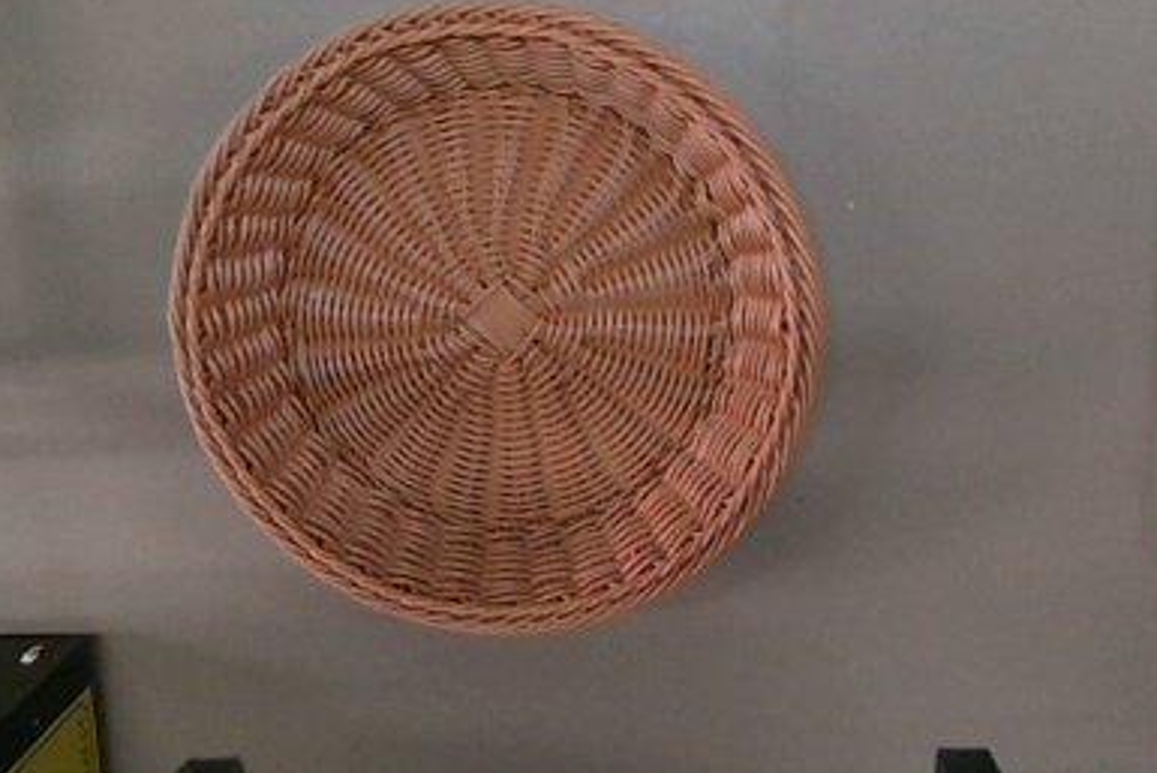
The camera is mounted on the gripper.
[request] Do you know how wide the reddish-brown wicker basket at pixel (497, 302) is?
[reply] Something like 29.2 cm.
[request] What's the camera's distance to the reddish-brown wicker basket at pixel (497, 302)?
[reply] It's 57.2 cm away.
